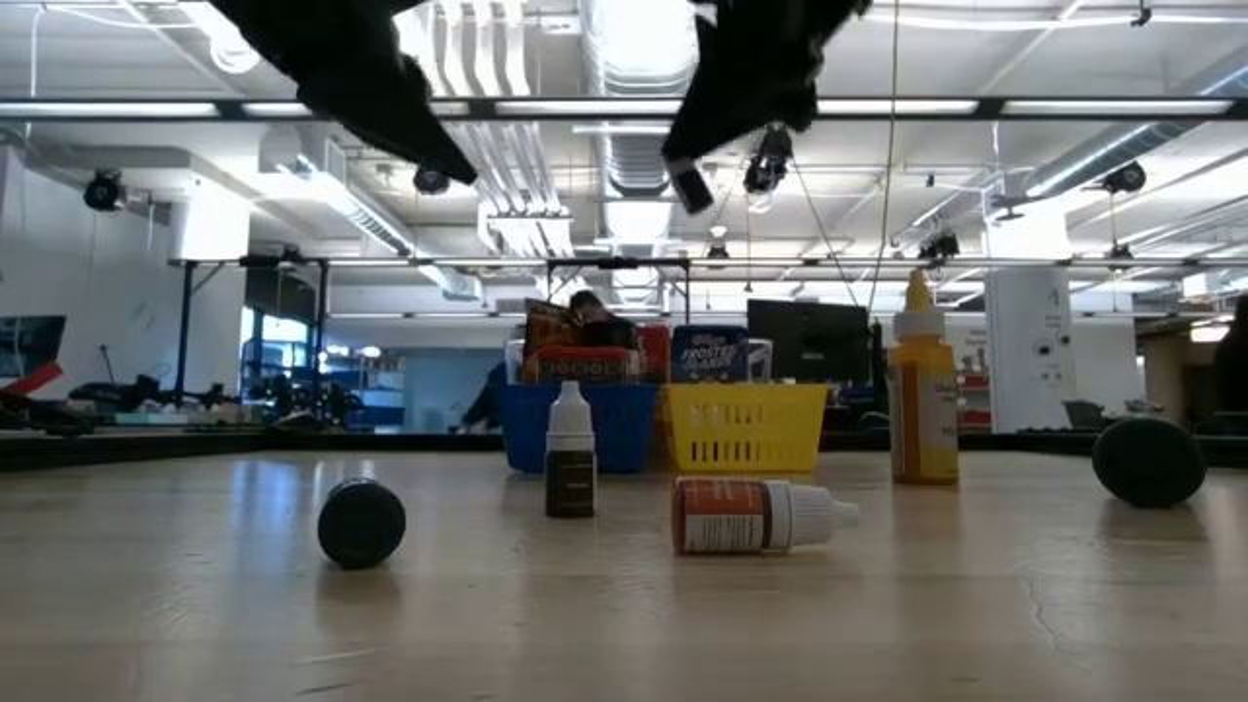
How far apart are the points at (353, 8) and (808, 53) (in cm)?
24.5
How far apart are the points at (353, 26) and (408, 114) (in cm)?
4.5
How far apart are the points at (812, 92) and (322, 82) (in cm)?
29.8
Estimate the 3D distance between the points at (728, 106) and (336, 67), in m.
0.208
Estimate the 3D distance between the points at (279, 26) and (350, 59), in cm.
4.4
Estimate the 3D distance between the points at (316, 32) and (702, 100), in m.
0.206
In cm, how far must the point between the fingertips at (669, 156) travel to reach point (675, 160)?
0.6
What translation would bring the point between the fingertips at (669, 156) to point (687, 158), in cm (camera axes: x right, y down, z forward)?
1.1, 0.1, 0.1
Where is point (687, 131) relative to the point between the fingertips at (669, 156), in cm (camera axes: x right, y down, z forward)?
0.9, -1.0, -1.8
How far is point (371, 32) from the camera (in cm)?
31.0
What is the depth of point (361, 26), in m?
0.305
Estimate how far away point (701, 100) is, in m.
0.376
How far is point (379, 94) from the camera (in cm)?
33.0
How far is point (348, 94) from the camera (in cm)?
32.1
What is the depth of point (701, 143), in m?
0.388
